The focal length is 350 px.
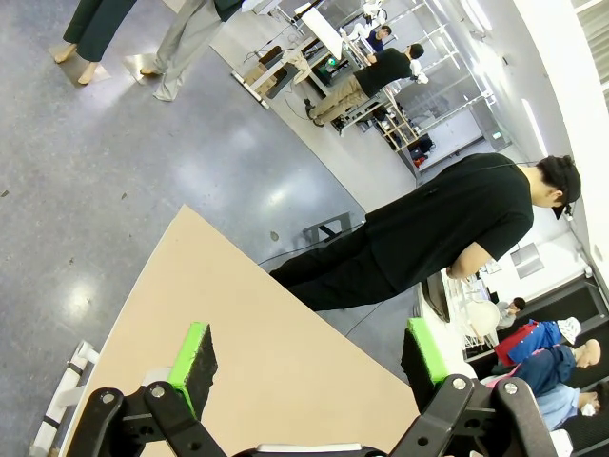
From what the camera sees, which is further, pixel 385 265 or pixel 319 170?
pixel 319 170

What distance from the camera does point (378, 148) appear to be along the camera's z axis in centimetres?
565.8

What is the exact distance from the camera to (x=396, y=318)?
3.30 metres

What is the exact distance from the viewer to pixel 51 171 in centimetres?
119.7

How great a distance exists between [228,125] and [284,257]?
42.03 inches

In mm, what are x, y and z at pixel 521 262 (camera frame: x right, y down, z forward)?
(3472, 455, 4726)

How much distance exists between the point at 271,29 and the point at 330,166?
242.4cm

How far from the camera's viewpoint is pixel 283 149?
9.650 ft

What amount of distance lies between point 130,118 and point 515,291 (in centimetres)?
535.1

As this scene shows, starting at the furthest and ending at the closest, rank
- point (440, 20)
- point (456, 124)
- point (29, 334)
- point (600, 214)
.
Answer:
1. point (456, 124)
2. point (440, 20)
3. point (600, 214)
4. point (29, 334)

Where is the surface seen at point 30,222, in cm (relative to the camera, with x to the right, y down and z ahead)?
(-106.4, -4.4, 104.8)

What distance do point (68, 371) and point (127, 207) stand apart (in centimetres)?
80.1

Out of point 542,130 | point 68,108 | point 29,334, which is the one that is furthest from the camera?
point 542,130

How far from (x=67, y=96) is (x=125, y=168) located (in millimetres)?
526

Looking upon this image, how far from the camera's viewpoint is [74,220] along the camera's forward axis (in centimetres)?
121.8

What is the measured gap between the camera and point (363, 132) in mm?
5428

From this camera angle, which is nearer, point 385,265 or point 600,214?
point 385,265

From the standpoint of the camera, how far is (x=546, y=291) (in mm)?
4254

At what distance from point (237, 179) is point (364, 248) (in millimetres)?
1282

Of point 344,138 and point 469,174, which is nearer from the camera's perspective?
point 469,174

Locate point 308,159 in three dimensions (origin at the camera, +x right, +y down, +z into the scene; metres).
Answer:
(0.049, -0.714, 3.272)

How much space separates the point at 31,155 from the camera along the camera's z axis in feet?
3.71

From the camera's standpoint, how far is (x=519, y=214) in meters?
0.91
